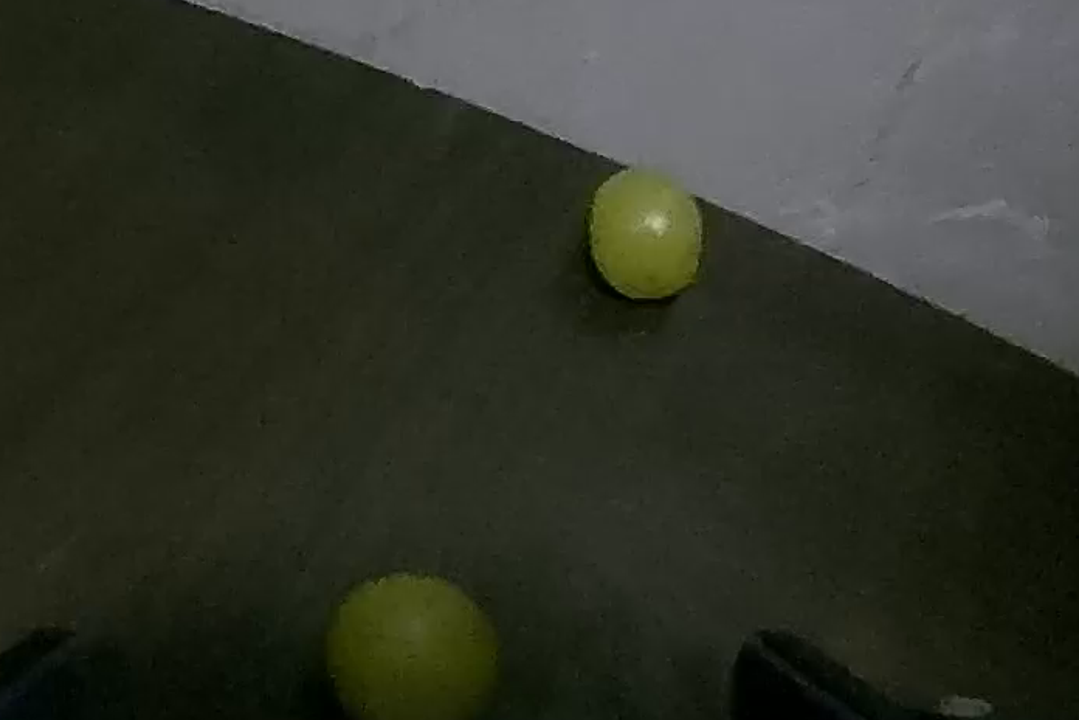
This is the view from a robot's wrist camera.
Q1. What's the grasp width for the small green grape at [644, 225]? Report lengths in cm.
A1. 2.3 centimetres

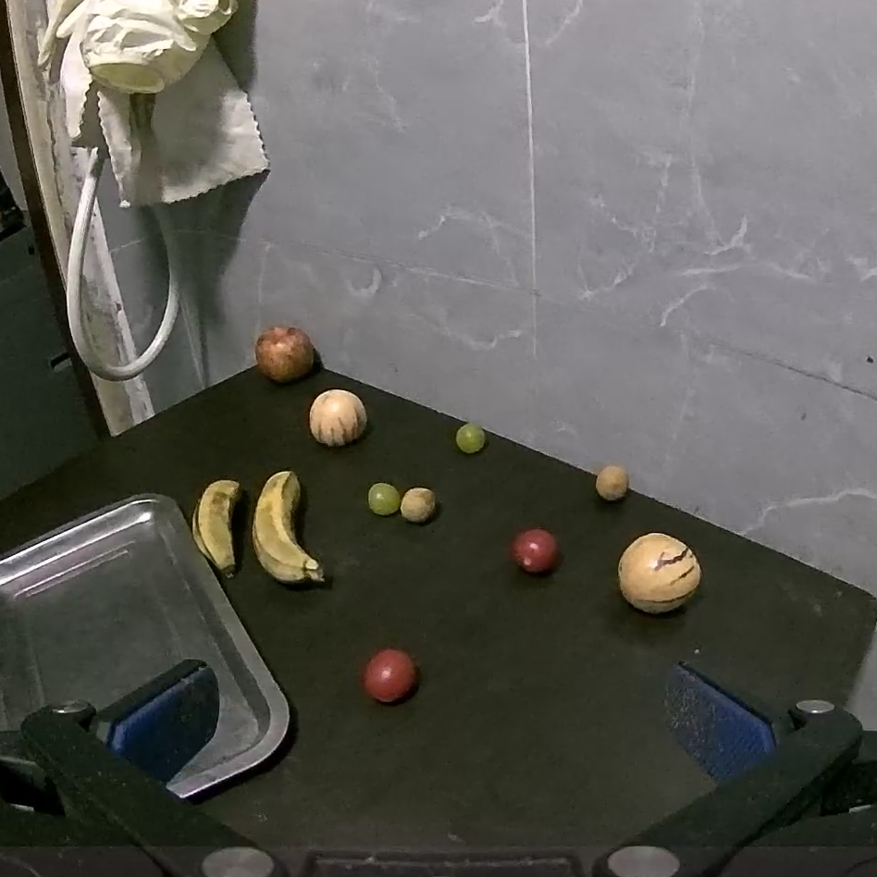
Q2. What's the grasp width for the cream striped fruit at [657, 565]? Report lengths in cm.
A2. 5.1 centimetres

